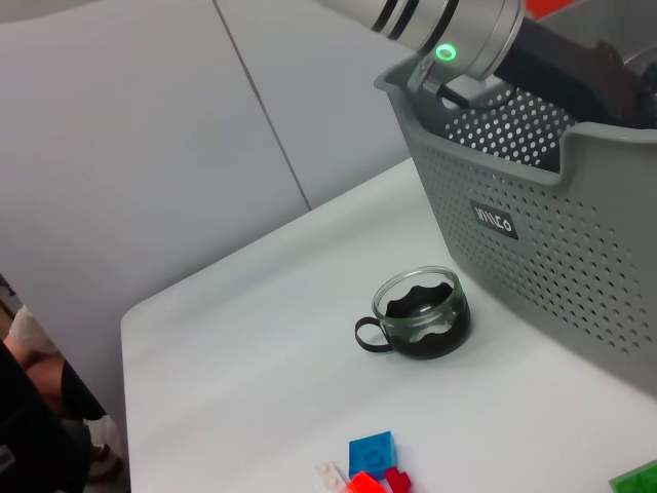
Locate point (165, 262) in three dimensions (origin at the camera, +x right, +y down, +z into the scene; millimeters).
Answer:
(-227, 16, 840)

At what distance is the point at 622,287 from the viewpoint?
350 mm

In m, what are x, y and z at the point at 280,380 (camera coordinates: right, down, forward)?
(-0.049, 0.118, 0.564)

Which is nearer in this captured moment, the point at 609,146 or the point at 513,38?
the point at 609,146

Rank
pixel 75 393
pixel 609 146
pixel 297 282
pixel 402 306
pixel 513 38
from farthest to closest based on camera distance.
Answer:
pixel 75 393 → pixel 297 282 → pixel 402 306 → pixel 513 38 → pixel 609 146

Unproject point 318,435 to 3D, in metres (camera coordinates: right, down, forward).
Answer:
(-0.012, 0.144, 0.483)

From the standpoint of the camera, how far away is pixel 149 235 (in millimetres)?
820

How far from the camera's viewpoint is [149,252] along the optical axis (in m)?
0.828

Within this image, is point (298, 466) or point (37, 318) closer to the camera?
point (298, 466)

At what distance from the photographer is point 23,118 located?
72.1 centimetres

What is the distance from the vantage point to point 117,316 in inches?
33.21

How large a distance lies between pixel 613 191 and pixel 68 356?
2.446 feet

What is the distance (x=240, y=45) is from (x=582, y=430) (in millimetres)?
598

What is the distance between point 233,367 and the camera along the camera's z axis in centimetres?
61.4

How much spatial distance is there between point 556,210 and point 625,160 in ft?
0.254

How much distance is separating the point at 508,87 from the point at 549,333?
258 millimetres

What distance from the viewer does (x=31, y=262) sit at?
78.4 cm

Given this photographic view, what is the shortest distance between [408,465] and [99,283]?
0.544 m

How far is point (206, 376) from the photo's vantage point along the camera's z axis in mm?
619

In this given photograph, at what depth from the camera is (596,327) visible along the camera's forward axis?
400mm

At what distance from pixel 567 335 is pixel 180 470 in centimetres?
32.4

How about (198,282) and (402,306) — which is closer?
(402,306)

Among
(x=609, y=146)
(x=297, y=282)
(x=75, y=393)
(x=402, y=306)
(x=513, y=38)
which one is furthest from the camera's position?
(x=75, y=393)
